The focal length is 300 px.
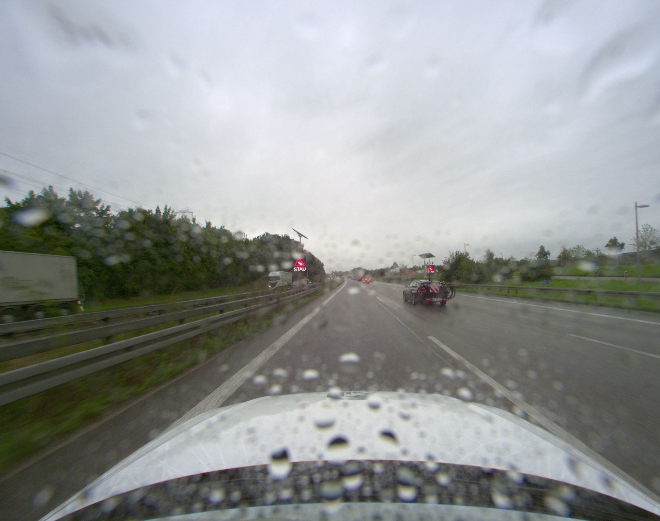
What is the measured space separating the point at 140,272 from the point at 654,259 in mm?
72178

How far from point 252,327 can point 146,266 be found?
37.8 meters

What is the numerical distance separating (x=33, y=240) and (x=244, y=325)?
32458 millimetres

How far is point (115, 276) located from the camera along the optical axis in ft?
117

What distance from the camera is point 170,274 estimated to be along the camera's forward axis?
4471 centimetres

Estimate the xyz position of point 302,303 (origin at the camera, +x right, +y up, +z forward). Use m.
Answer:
(-1.54, -2.50, 17.60)

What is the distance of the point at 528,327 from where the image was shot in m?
8.60

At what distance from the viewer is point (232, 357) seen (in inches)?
243

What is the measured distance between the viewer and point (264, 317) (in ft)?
35.2

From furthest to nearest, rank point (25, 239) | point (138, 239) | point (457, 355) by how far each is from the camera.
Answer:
point (138, 239), point (25, 239), point (457, 355)

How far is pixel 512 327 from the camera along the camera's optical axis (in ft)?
28.4

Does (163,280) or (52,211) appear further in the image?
(163,280)

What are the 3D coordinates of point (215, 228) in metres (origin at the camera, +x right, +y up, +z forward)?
(-28.78, 7.96, 79.28)

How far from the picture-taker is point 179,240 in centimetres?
4851

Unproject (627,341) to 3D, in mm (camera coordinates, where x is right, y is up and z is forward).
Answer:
(6800, -1835, 6376)

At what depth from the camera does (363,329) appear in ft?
29.8

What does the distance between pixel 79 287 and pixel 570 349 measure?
77.9 feet

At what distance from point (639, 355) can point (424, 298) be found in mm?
9745

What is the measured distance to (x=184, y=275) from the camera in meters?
48.3

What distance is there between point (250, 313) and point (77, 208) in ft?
124

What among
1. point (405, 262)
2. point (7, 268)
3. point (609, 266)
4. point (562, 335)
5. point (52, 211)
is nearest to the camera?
point (562, 335)

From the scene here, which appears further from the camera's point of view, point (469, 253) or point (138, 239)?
point (469, 253)

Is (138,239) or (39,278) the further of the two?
(138,239)
